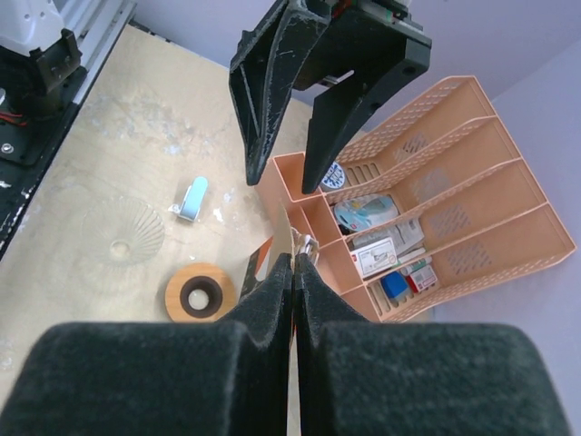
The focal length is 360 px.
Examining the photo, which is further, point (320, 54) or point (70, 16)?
point (70, 16)

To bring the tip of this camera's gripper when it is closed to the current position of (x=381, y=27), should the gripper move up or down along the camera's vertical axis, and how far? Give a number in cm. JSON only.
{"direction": "up", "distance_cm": 12.0}

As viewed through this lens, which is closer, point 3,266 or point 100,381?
point 100,381

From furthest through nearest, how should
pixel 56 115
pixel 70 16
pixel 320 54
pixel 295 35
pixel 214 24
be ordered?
pixel 214 24 > pixel 70 16 > pixel 56 115 > pixel 320 54 > pixel 295 35

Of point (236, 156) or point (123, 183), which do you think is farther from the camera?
point (236, 156)

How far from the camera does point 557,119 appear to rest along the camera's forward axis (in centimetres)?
63.0

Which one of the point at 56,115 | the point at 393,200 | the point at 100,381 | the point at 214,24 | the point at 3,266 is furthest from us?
the point at 393,200

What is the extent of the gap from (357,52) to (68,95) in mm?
522

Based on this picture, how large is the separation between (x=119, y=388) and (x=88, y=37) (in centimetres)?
75.0

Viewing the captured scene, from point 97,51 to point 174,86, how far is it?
135 mm

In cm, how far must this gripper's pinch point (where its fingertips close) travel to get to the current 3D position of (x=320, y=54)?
13.8

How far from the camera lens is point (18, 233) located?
45.8 cm

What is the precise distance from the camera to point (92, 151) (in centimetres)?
54.2

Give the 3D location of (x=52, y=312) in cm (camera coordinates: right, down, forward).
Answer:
(-30.7, 11.3, 44.2)

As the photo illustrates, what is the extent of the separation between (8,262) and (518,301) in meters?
0.76

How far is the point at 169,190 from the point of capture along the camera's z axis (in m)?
0.57

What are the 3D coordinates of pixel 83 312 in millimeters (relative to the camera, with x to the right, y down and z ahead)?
(-277, 116, 457)

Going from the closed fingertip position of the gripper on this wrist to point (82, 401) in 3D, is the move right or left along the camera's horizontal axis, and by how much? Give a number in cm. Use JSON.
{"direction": "left", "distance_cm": 1.7}

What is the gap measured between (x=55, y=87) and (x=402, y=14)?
0.49m

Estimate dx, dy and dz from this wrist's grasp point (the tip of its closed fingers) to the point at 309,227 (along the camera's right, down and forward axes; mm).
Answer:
(22, -8, 443)

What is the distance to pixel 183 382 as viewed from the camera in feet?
0.10

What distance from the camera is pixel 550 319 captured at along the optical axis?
0.55 metres

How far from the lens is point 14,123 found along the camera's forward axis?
0.49m

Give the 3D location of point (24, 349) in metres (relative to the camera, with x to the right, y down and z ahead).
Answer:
(-0.322, 0.150, 0.417)

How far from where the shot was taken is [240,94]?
0.24 meters

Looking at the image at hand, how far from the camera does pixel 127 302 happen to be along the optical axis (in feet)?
1.59

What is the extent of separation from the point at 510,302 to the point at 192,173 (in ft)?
1.94
